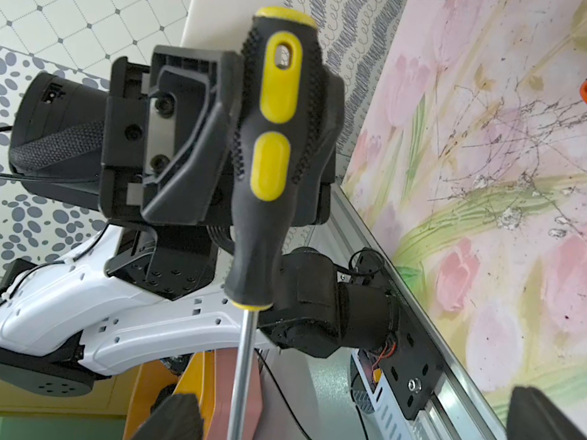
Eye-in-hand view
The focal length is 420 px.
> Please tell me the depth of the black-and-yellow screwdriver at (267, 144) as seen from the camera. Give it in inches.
approx. 4.7 in
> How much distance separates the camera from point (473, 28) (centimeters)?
approx. 42.6 cm
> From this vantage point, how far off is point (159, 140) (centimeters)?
approx. 17.6 cm
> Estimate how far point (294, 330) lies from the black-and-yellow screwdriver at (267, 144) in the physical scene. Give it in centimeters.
approx. 31.8 cm
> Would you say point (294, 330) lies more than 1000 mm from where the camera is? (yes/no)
no
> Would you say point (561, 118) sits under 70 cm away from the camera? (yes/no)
yes
